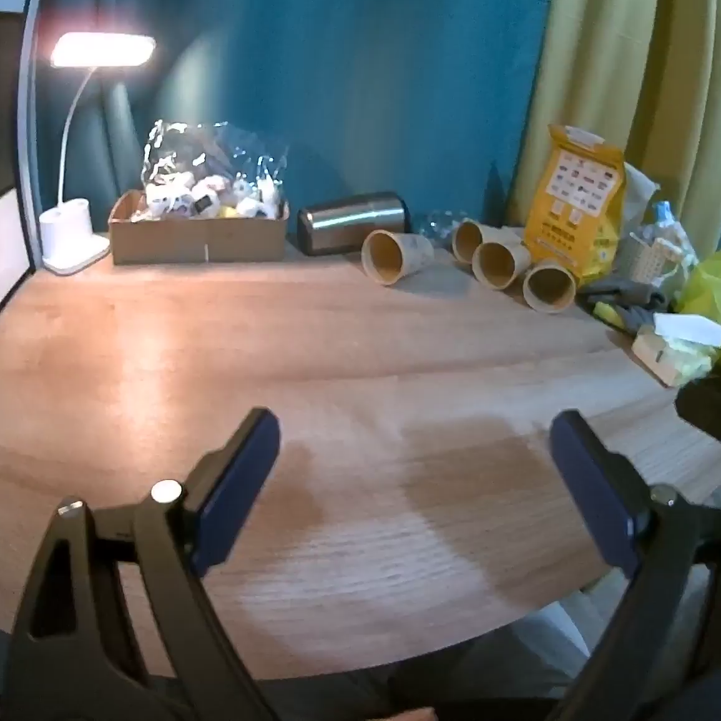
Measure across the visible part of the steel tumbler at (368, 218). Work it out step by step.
True size ≈ 17.4 cm
Edges: (296, 237), (408, 209)
Apparent size = √((408 - 296)² + (237 - 209)²) = 115 px
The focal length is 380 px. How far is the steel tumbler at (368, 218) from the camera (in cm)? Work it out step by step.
Distance from the camera = focal length × true size / apparent size = 380 × 17.4 / 115 = 57.5 cm
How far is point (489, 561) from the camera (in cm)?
21.8
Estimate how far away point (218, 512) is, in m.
0.074
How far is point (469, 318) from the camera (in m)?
0.483
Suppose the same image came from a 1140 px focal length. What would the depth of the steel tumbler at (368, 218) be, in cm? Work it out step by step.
Distance from the camera = focal length × true size / apparent size = 1140 × 17.4 / 115 = 172.5 cm
